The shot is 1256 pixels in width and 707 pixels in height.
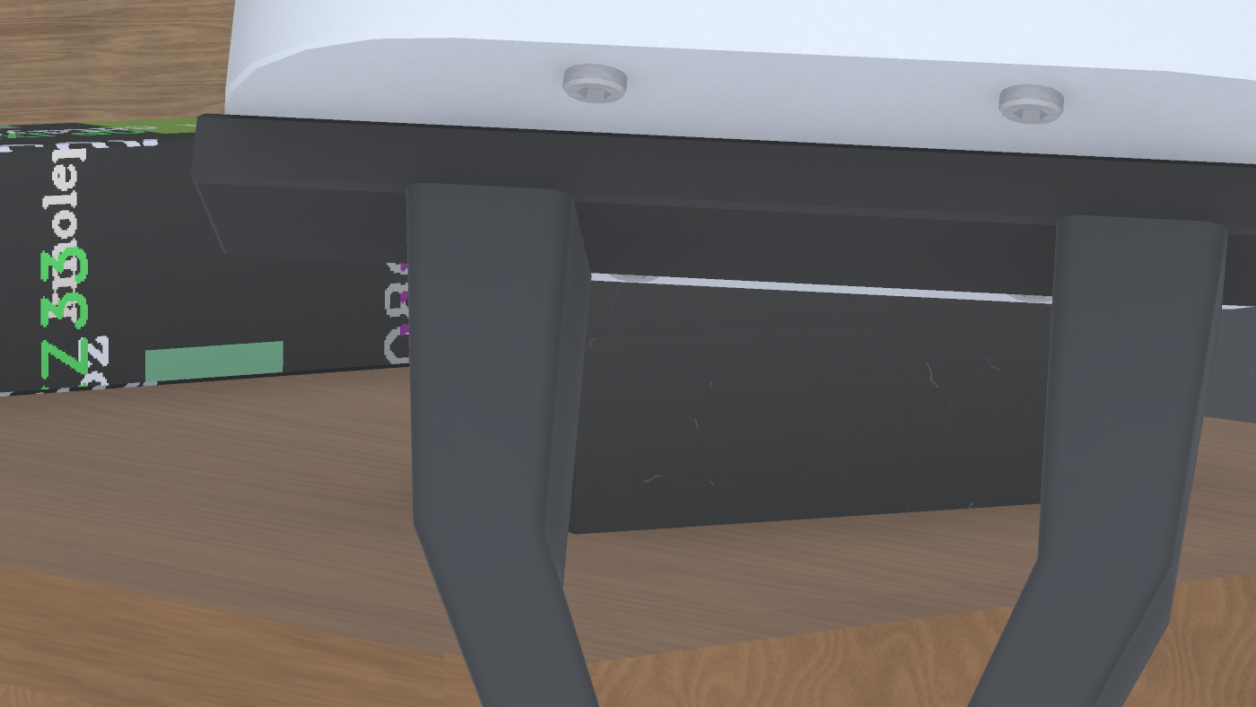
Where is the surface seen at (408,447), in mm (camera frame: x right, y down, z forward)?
(-35, 15, 884)

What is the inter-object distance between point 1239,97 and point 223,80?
391.7cm

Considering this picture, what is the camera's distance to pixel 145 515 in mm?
806

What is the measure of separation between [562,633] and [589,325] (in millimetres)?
353

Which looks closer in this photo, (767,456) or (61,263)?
(767,456)

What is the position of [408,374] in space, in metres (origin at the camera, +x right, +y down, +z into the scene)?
(-0.038, 0.004, 0.982)

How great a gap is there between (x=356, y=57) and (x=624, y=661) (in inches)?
9.98

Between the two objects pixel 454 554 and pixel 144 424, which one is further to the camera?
pixel 144 424

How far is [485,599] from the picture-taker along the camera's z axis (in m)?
0.437

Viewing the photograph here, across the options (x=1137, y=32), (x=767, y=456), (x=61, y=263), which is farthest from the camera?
(x=61, y=263)

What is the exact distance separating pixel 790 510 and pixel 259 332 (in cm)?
18.9

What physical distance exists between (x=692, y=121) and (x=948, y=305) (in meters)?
0.372

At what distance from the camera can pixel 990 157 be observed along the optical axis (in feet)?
1.465

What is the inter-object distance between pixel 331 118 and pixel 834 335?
36.0 centimetres

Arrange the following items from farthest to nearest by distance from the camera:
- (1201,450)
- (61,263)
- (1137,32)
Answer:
1. (61,263)
2. (1201,450)
3. (1137,32)

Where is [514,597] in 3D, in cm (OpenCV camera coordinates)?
(-0.9, 1.9, 43.7)

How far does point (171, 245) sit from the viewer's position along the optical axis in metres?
0.960

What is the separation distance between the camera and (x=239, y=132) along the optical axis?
45.2 cm

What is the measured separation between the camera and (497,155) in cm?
45.0

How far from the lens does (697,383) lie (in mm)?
798

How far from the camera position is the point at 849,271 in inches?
18.07

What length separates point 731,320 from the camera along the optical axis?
79.9 cm
